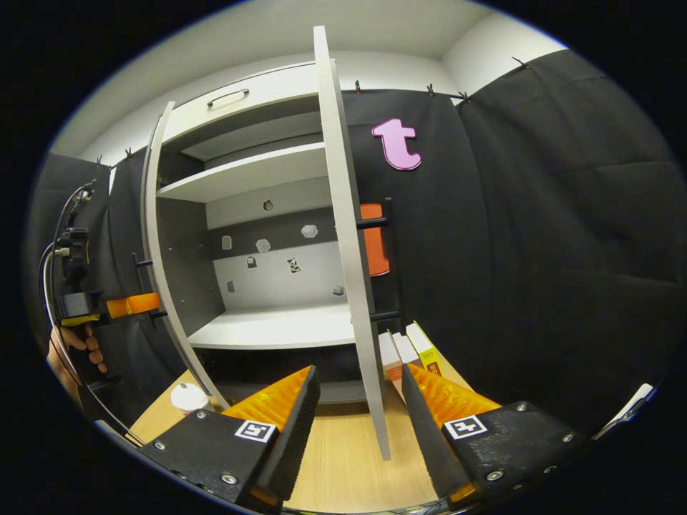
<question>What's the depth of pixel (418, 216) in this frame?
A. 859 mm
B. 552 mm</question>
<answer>A</answer>
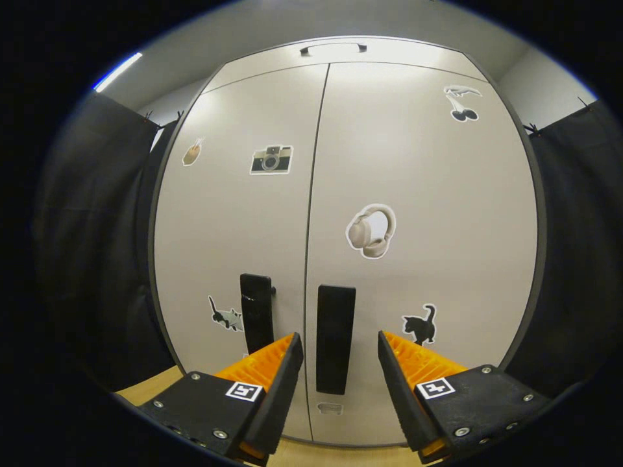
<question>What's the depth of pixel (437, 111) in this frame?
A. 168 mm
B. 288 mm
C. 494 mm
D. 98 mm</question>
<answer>A</answer>
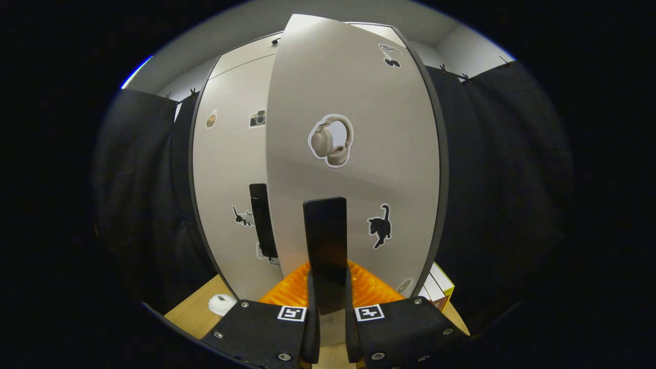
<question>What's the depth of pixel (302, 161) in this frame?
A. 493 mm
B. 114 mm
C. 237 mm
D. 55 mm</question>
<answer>B</answer>
